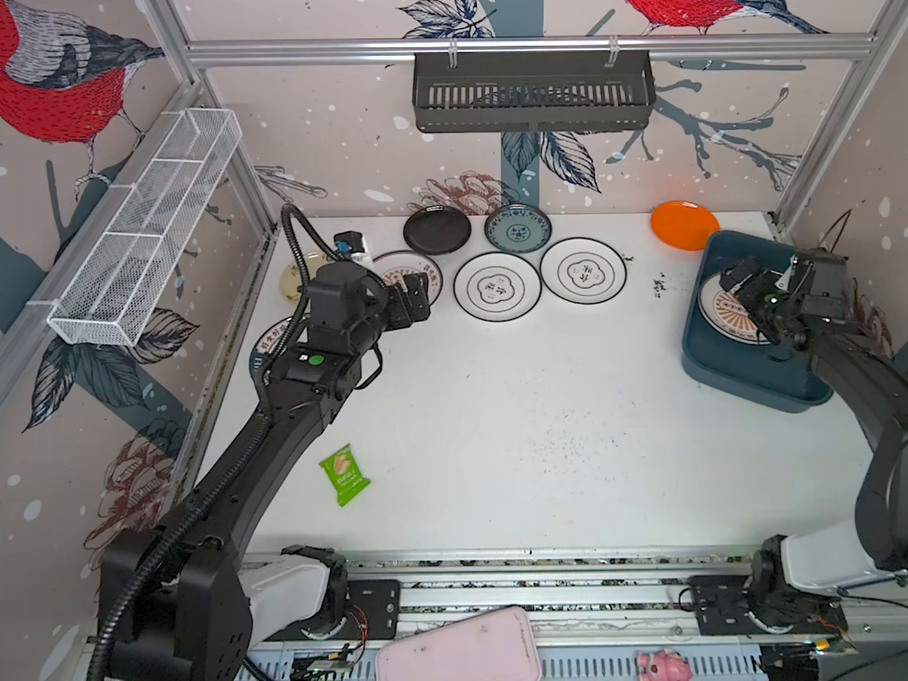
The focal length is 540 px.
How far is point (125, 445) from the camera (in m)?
0.817
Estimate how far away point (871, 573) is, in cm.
50.4
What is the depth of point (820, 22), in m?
0.929
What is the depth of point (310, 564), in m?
0.630
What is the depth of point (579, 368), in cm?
99.1
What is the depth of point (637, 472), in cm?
87.3
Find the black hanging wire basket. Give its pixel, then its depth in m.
(537, 91), 1.063 m
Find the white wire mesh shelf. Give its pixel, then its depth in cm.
(106, 303), 70.3 cm
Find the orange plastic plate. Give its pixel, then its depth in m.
(685, 226), 1.204 m
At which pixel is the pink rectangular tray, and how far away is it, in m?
(488, 656), 0.690 m
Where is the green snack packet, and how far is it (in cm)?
(342, 468), 86.1 cm
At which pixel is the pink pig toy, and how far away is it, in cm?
(668, 670), 67.6 cm
